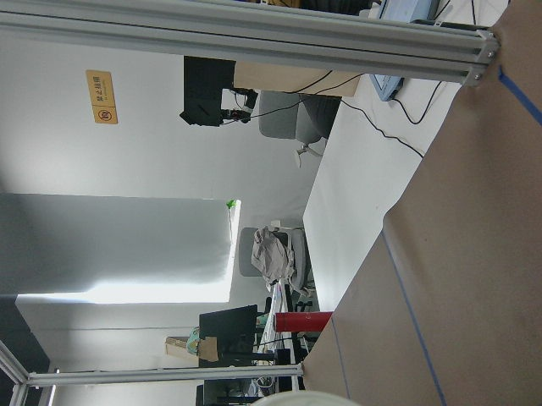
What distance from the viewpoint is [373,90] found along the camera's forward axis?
114.0cm

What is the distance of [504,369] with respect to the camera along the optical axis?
48.9 centimetres

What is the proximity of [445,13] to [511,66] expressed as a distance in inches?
15.20

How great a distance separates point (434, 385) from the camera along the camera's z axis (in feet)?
2.079

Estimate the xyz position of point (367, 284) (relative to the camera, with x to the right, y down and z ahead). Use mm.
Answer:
(218, 190, 898)

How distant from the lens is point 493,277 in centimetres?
51.3

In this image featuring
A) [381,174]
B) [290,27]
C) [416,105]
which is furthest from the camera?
[381,174]

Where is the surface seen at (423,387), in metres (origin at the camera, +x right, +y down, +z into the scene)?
(0.256, 0.316, 0.663)

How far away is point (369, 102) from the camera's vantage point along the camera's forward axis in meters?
1.157

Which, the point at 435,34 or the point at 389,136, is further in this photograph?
the point at 389,136

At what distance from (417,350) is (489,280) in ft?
0.756

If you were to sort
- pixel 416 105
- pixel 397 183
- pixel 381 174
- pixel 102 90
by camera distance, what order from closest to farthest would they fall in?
pixel 416 105 < pixel 397 183 < pixel 381 174 < pixel 102 90

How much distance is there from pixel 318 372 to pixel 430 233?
761 millimetres

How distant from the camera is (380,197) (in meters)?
1.072

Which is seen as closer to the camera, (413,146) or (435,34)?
(435,34)

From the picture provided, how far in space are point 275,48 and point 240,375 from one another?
115.5cm

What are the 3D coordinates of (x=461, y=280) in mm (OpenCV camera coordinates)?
(278, 116, 574)

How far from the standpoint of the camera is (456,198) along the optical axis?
0.591 metres

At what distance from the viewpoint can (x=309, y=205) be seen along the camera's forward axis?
1.768 metres

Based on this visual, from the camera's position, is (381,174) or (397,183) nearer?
(397,183)

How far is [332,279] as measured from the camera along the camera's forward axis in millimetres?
1432

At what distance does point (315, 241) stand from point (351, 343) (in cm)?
71.7

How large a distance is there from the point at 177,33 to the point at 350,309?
0.776m
